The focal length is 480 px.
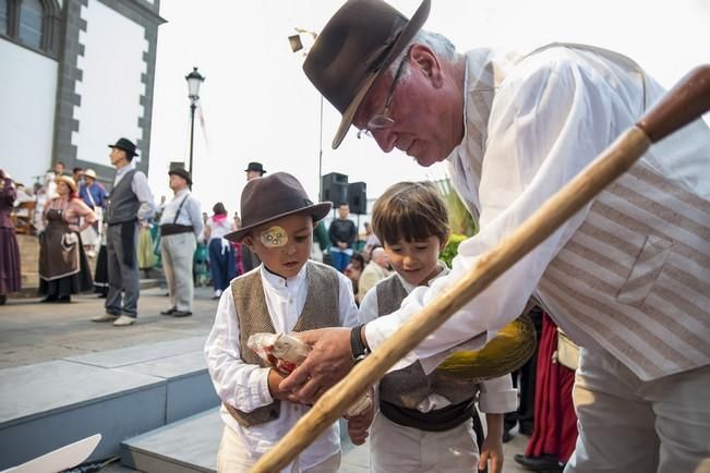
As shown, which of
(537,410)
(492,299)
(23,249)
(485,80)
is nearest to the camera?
(492,299)

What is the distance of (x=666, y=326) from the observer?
883mm

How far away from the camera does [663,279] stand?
87 centimetres

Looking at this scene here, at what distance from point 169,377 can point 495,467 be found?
1777 mm

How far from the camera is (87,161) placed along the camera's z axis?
14.8 m

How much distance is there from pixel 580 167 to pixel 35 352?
12.3ft

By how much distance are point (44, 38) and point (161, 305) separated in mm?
11722

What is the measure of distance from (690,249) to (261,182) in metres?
1.25

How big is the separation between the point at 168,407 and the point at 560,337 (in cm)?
211

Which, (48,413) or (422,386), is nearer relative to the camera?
(422,386)

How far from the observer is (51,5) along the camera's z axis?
1387cm

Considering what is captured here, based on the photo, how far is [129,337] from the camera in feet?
13.3

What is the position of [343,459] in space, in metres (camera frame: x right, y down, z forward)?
(-0.06, 1.09, 2.35)

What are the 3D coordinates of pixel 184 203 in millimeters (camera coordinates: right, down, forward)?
(-1997, -391, 5625)

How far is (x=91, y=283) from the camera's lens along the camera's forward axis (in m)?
7.12

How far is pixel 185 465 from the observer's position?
6.86 feet

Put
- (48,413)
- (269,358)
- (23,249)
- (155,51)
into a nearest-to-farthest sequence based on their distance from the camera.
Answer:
(269,358) < (48,413) < (23,249) < (155,51)

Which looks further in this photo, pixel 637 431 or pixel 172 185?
pixel 172 185

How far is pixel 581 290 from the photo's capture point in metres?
0.93

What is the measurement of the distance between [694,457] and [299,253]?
1154 mm

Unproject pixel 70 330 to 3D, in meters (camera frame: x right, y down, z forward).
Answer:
(-2.53, 0.84, 4.25)

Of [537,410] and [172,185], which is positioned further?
[172,185]

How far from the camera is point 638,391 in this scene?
1.03m
